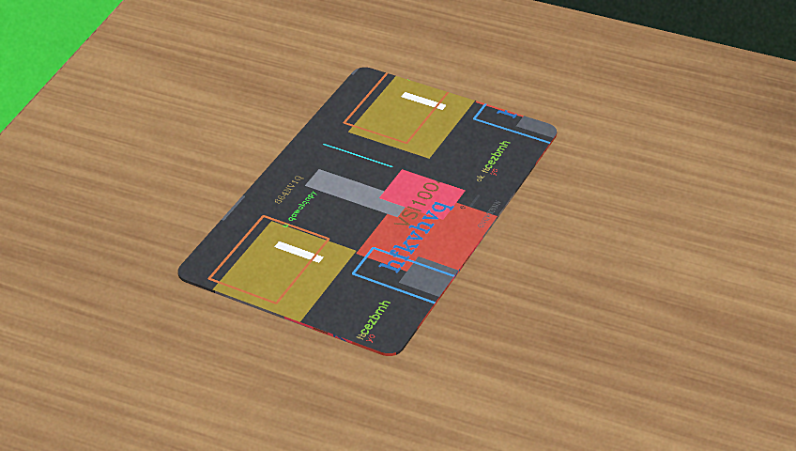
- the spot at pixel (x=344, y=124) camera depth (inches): 17.2
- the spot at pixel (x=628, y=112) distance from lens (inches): 17.5
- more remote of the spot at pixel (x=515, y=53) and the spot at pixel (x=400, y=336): spot at pixel (x=515, y=53)
